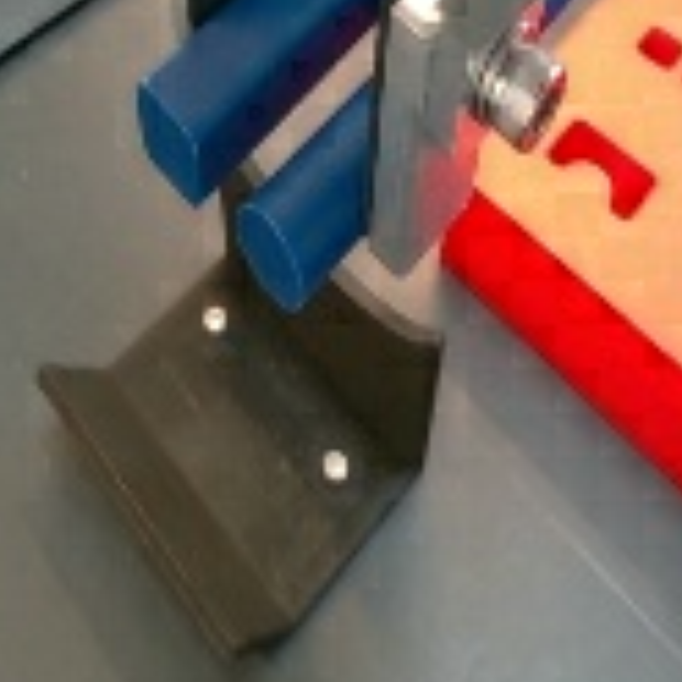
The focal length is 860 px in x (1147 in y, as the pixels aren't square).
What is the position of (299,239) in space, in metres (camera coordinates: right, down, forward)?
(-0.006, -0.011, 0.127)

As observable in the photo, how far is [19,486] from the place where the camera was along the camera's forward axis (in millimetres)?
354

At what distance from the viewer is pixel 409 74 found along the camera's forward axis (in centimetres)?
10.9

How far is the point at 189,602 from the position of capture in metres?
0.299

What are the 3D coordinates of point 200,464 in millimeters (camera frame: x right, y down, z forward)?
(-58, 38, 354)

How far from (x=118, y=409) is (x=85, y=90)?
6.54 inches

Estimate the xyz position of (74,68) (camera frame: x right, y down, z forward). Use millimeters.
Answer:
(-148, -113, 460)

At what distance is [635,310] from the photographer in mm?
340

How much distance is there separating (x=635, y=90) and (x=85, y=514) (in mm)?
278

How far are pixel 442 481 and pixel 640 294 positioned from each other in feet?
0.315

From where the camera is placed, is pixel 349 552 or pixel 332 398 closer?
pixel 349 552

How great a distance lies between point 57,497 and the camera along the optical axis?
353mm

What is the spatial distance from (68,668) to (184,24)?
23.8 centimetres

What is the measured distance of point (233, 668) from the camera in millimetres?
326

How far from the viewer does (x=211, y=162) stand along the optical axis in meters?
0.135

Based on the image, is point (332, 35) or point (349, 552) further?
point (349, 552)

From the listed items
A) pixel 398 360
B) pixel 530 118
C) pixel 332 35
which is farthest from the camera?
pixel 398 360

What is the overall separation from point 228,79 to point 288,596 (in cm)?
22.2

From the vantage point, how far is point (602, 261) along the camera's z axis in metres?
0.349

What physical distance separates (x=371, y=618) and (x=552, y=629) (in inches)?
2.71

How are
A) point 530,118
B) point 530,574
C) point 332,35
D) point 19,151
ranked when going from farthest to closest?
point 19,151
point 530,574
point 332,35
point 530,118

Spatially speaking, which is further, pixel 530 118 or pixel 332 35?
pixel 332 35

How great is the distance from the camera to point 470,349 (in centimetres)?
38.9
